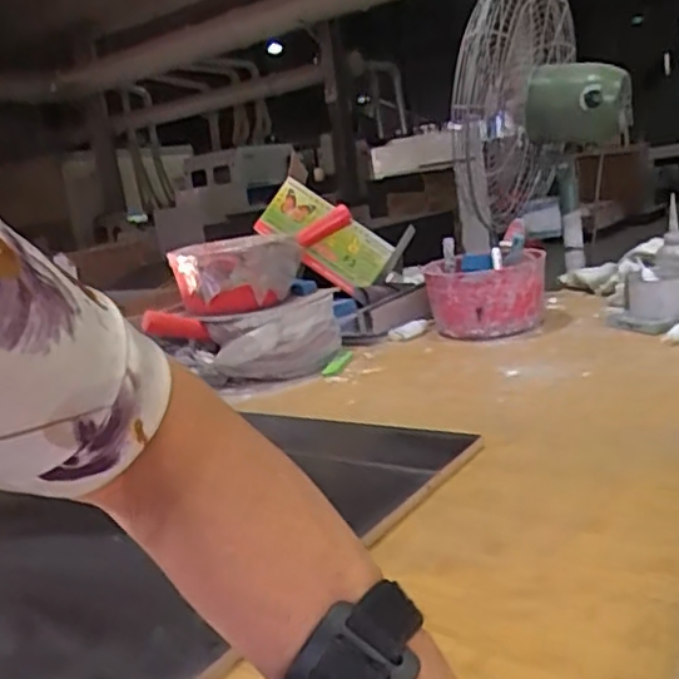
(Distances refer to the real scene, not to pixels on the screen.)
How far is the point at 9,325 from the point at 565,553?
440 millimetres

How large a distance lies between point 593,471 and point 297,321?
21.26 inches

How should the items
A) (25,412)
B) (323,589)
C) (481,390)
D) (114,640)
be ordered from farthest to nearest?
(481,390), (114,640), (323,589), (25,412)

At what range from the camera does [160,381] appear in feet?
0.914

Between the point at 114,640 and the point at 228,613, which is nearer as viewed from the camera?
the point at 228,613

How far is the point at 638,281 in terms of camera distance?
108.8cm

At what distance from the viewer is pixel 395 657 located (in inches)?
9.97

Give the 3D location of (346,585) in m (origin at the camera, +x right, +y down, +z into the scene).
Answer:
(0.002, 0.089, 0.268)

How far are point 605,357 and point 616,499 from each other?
441 mm

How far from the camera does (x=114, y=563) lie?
575 millimetres

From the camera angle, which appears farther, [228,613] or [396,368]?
[396,368]

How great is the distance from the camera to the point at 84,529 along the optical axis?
2.116ft

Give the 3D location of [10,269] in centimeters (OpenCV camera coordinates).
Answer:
(-10.7, -2.3, 24.2)

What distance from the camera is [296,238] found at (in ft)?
3.946

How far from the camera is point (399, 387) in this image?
0.985m

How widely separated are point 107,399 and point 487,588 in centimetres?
34.5

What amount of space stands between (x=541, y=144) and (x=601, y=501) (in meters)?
1.032

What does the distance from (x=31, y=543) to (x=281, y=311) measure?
556 millimetres

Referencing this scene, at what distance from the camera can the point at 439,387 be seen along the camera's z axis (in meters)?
0.973

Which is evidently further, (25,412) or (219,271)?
(219,271)

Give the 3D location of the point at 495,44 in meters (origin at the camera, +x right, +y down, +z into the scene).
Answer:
(0.292, -0.552, 1.394)

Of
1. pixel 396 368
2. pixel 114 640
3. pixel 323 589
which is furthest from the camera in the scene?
pixel 396 368

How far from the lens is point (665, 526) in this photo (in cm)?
55.1
